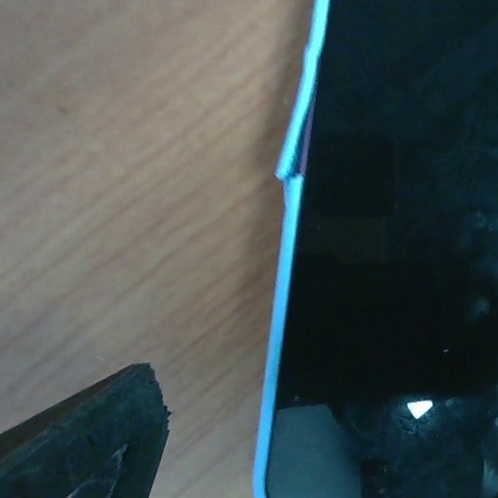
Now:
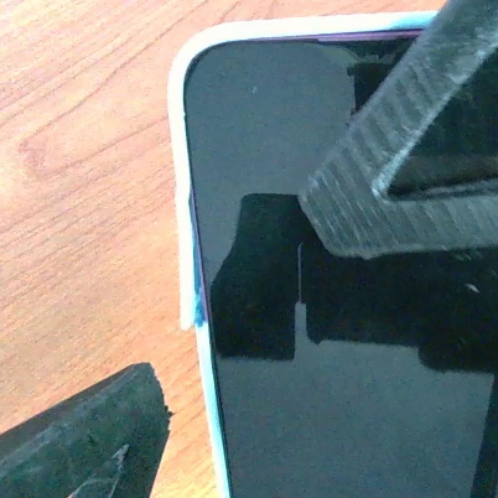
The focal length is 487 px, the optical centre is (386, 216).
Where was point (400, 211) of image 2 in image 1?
moved
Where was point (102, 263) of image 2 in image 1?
out of view
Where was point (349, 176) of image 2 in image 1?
moved
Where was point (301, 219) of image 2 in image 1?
moved
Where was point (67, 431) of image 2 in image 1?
on the gripper
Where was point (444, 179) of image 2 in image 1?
moved
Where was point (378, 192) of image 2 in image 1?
moved
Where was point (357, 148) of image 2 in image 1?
moved
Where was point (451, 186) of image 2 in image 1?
moved
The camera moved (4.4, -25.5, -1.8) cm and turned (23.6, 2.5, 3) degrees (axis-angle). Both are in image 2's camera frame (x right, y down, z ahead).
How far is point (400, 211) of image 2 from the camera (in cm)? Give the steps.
Same point in image 1: it moved, so can't triangulate
Depth by eye ≈ 8.5 cm
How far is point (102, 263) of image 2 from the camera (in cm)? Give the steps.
Same point in image 1: out of view, so can't triangulate
Depth by eye ≈ 21.8 cm
